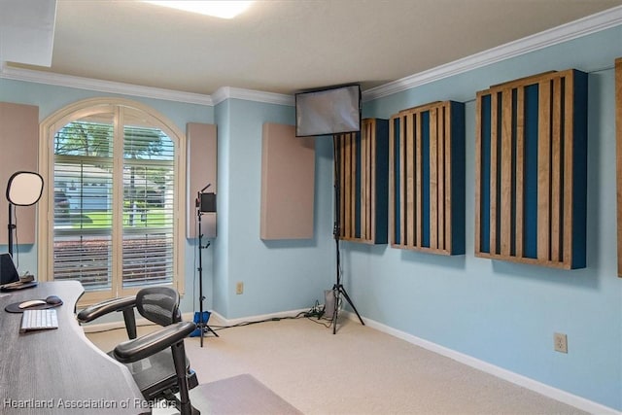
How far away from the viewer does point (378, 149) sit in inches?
162

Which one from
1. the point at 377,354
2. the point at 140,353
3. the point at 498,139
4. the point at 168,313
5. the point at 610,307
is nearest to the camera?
the point at 140,353

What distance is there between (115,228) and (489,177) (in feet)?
11.1

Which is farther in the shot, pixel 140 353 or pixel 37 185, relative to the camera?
pixel 37 185

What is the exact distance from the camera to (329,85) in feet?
13.5

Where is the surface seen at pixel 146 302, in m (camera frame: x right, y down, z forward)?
(-0.85, 0.49, 2.25)

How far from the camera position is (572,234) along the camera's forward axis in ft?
8.50

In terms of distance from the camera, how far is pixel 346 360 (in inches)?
135

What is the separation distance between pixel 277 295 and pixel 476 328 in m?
2.08

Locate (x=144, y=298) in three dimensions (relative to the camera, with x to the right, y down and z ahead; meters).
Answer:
(-0.87, 0.48, 2.26)

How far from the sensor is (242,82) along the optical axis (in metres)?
4.09

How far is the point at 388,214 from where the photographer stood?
4188mm

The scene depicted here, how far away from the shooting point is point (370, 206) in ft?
13.7

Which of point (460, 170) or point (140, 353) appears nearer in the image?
point (140, 353)

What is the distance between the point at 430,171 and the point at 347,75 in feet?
3.65

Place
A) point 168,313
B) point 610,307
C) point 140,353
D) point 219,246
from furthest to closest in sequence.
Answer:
point 219,246
point 610,307
point 168,313
point 140,353

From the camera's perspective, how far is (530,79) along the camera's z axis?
2.80 meters

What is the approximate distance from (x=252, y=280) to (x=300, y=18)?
2689mm

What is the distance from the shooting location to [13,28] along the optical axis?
2275mm

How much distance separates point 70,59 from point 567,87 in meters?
3.56

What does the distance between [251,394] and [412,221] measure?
190 centimetres

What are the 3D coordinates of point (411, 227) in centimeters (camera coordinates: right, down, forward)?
(86, 18, 373)
